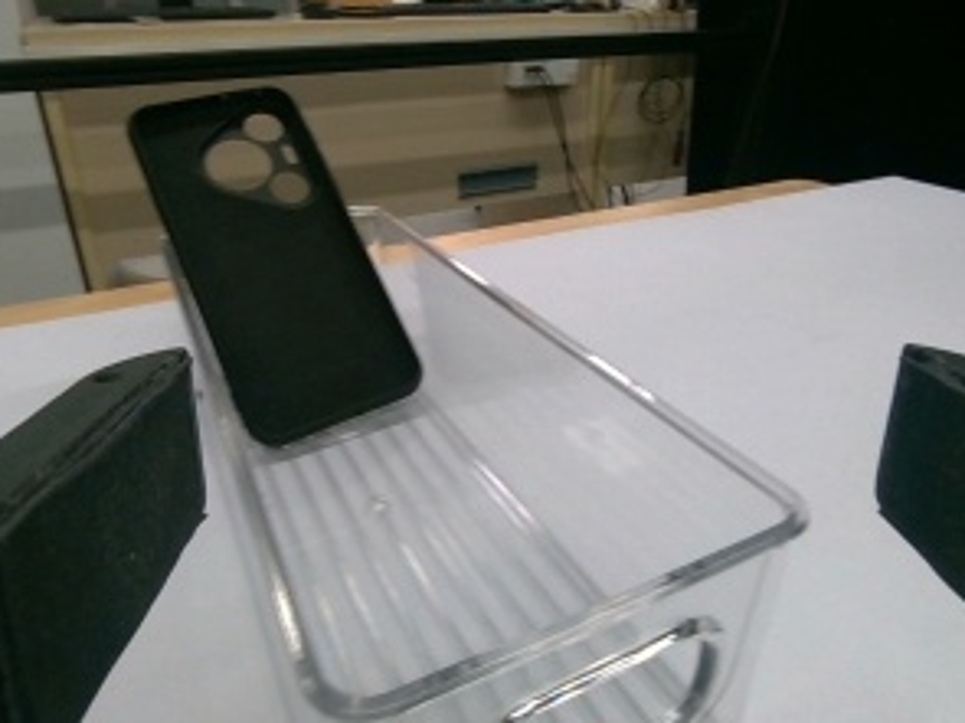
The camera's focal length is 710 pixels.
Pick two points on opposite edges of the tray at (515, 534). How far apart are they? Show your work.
True size ≈ 11.3 cm
Edge pixels: (233, 466), (754, 466)
Size in the image = 754 - 233 = 521 px
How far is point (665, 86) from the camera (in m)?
1.765
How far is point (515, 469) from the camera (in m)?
0.262
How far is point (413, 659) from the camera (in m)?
0.196
